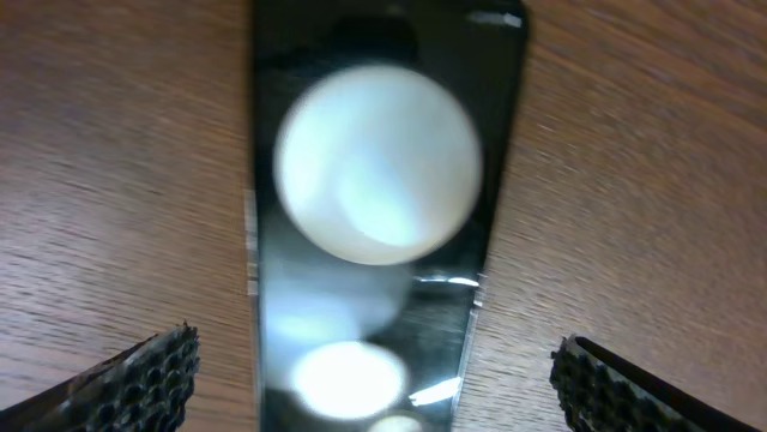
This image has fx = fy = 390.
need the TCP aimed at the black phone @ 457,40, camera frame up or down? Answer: up
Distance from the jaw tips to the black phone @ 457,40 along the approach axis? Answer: 4.5 centimetres
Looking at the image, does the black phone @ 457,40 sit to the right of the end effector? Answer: yes
